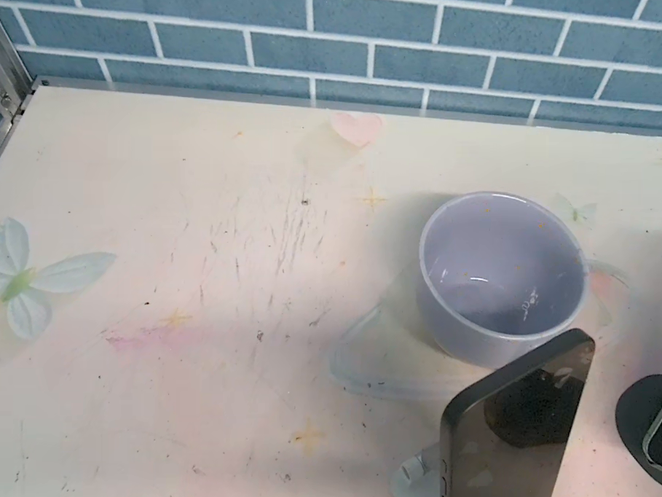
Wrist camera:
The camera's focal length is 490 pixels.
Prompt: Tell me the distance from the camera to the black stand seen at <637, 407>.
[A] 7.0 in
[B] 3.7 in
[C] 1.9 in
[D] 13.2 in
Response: D

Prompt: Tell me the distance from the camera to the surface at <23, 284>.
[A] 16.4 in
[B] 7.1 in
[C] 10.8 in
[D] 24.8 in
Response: A

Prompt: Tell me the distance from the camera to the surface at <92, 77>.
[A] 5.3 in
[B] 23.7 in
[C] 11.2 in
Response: B

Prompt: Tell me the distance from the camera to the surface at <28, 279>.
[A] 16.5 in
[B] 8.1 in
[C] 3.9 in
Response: A

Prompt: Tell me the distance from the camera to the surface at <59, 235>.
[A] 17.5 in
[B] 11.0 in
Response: A

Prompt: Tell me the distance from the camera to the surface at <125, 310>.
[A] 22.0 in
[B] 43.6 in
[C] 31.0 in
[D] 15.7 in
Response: D

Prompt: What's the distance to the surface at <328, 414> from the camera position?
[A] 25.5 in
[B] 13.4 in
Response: B

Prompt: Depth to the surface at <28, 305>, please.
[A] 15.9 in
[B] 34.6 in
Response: A

